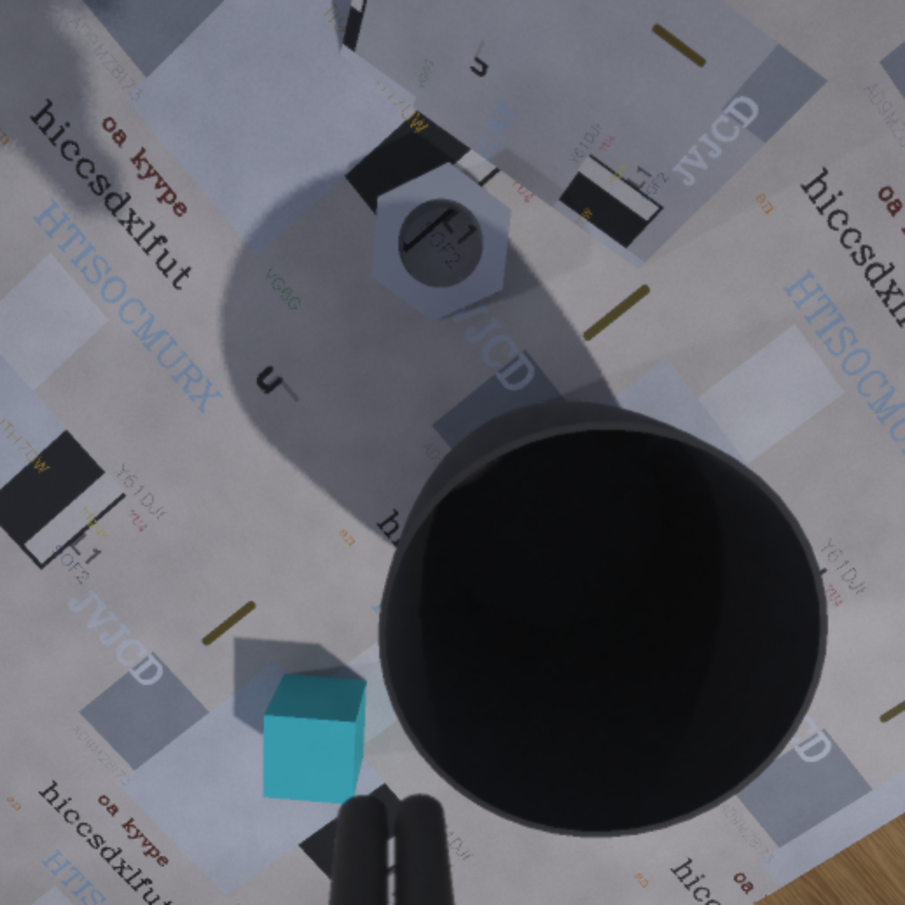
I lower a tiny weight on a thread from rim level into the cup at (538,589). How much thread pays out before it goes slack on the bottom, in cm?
9.7

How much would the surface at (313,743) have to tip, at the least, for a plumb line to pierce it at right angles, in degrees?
0

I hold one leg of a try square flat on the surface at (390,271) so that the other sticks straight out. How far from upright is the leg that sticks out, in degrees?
0

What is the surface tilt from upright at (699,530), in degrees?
8

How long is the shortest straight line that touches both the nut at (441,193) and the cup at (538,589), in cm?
3.3

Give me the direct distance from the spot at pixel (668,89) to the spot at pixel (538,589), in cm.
15.0

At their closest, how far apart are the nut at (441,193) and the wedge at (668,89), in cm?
1.0

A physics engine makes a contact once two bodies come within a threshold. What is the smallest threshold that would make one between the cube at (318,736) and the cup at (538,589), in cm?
4.5

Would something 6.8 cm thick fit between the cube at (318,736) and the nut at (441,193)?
Yes

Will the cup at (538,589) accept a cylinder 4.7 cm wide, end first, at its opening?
Yes

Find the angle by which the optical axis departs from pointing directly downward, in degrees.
10

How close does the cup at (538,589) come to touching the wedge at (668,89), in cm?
4.7

